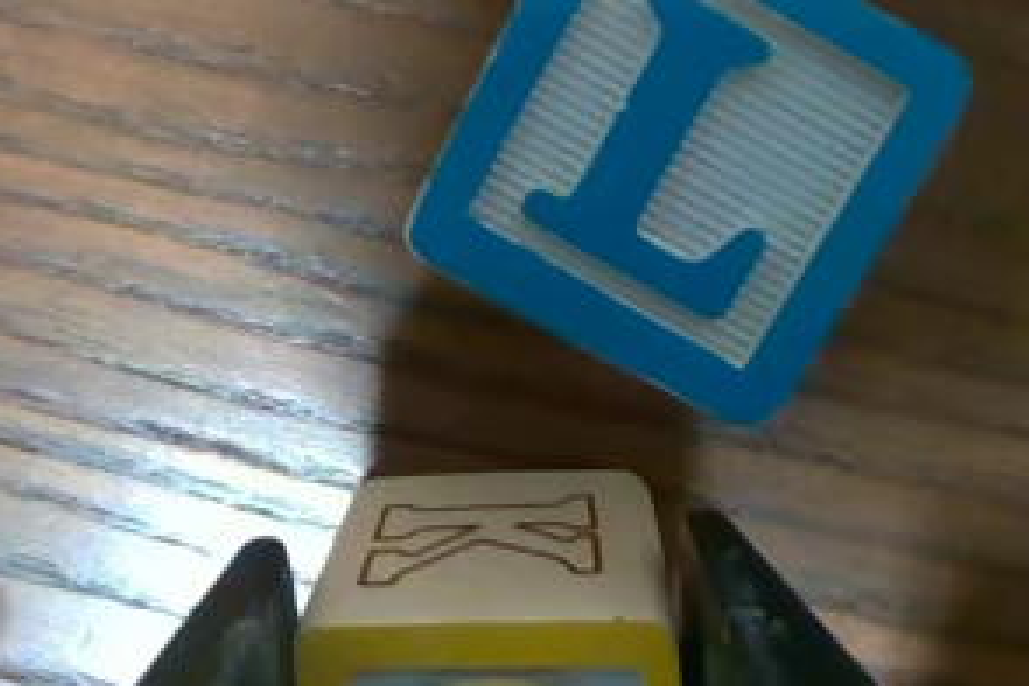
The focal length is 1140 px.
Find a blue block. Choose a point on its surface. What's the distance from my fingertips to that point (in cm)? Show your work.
Where the fingertips would meet: pixel (454, 621), depth: about 9.5 cm
Blue block: pixel (705, 124), depth: about 7.8 cm
Ahead = object depth - fingertip depth = 7.8 - 9.5 = -1.7 cm
Right of the fingertips: about 1.7 cm
Down from the fingertips: about -4.0 cm
Distance = sqrt(ahead^2 + right^2 + down^2) = sqrt((-1.7)^2 + 1.7^2 + (-4.0)^2) = 4.7 cm
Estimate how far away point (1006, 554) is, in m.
0.111
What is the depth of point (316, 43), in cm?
11.0
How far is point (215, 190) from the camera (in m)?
0.113
